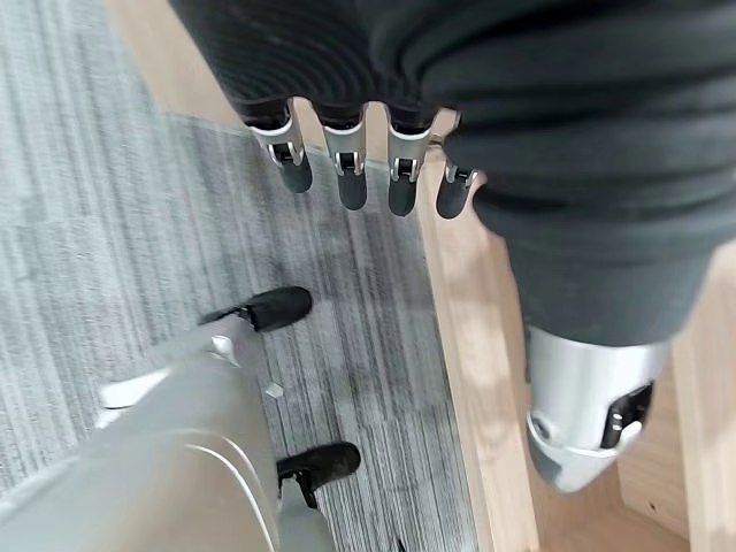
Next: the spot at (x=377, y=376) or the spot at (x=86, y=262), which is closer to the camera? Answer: The spot at (x=86, y=262)
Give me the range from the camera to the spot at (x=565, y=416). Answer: 0.075 m
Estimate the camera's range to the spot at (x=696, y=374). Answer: 0.298 m
